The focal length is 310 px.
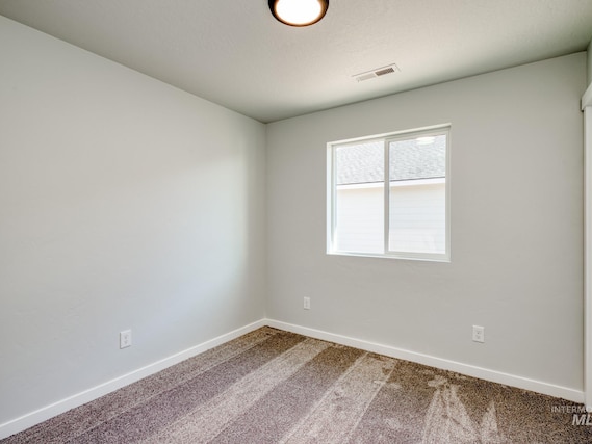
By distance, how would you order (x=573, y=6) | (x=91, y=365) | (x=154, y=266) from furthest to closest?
1. (x=154, y=266)
2. (x=91, y=365)
3. (x=573, y=6)

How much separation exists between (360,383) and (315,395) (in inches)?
16.0

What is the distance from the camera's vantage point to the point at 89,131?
2.22 meters

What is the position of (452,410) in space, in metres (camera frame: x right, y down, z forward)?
(1.05, 1.27, 2.08)

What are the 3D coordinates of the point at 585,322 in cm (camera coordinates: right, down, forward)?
(196, 69, 210)

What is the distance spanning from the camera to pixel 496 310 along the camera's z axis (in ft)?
8.05

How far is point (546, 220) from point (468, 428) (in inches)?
61.1

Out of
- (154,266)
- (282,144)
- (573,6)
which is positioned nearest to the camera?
(573,6)

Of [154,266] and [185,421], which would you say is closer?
[185,421]

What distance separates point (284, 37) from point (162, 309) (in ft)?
7.71

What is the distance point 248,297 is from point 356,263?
135cm

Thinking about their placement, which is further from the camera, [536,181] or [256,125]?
[256,125]

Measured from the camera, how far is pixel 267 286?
384 centimetres

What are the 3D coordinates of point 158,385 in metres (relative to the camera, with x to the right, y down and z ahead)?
(-1.08, 1.29, 2.43)

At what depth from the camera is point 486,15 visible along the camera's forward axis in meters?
1.79

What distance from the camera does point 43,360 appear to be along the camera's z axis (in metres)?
1.98

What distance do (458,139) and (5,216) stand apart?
327cm

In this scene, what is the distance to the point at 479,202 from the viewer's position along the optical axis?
8.29 ft

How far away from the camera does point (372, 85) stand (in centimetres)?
274

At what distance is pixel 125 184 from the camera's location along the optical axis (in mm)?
2433

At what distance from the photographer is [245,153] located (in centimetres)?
357

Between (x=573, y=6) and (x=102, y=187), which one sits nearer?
(x=573, y=6)

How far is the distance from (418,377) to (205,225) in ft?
7.72
